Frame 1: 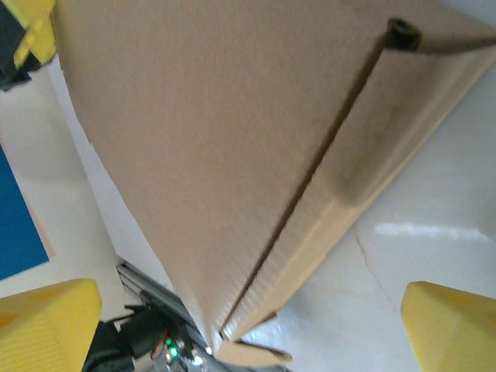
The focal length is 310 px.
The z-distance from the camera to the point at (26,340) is 2.6 inches.
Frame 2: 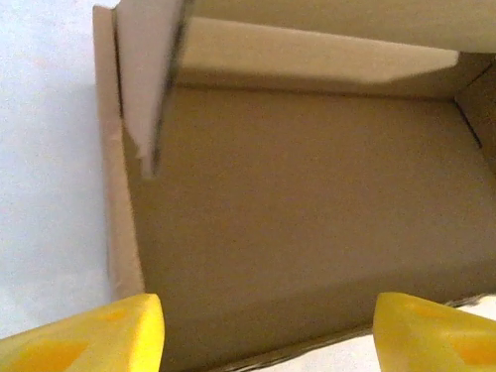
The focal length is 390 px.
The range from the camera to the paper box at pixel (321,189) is 9.0 inches.
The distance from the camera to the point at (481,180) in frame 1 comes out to 3.8 inches.
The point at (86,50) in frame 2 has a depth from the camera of 8.9 inches.
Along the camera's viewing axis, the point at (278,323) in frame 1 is 8.8 inches out.
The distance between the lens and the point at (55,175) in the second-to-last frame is 27.9 inches.
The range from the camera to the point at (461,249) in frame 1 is 4.2 inches.
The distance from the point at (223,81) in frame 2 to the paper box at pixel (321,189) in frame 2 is 3.4 inches.
